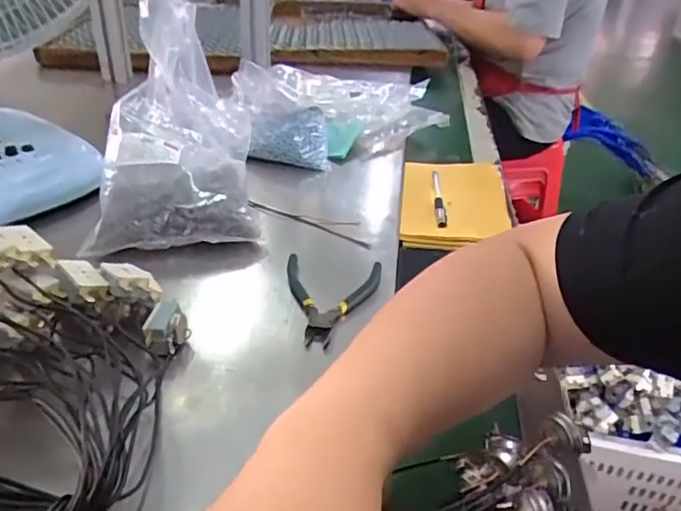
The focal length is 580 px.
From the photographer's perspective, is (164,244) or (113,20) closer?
(164,244)

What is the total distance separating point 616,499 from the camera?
1070 mm

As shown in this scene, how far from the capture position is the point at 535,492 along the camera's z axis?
32.2 cm

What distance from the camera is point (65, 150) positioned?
67.0 cm

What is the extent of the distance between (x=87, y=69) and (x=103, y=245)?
636 millimetres

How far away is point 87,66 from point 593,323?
101.4 centimetres

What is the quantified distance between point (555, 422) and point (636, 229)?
11.2 centimetres

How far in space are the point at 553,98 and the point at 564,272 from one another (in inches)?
54.28

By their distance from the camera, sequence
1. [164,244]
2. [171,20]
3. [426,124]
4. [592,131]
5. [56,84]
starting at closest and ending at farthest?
[164,244], [171,20], [426,124], [56,84], [592,131]

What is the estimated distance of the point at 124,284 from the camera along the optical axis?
0.450 m

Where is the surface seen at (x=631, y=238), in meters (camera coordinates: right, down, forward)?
(0.157, -0.009, 0.313)

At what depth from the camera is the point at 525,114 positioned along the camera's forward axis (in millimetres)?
1529

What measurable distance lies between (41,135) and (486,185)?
2.020 ft

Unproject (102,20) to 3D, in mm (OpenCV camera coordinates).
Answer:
(-404, -398, 983)

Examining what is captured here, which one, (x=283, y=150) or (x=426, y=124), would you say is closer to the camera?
(x=283, y=150)

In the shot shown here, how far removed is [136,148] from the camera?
61.0 centimetres

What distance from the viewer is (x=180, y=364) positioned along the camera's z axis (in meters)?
0.469

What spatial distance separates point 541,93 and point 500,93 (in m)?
0.110

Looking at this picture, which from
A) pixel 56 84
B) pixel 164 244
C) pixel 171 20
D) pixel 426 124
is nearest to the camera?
pixel 164 244

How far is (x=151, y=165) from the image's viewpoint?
0.602m

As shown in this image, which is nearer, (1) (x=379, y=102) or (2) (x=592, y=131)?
(1) (x=379, y=102)

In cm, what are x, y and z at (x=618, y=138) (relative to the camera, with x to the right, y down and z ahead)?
(122.5, -51.7, 255.8)

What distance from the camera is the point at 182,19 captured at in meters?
0.689
